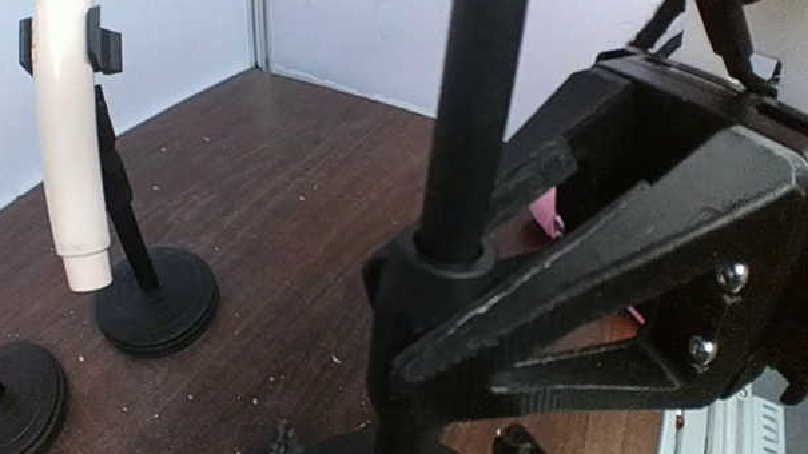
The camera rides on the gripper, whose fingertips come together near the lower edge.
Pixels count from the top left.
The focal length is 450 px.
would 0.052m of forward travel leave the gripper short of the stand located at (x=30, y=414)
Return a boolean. True
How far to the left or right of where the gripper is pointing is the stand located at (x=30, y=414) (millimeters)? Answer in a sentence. Taken left-right from the claw, the stand located at (x=30, y=414) is located 257mm left.
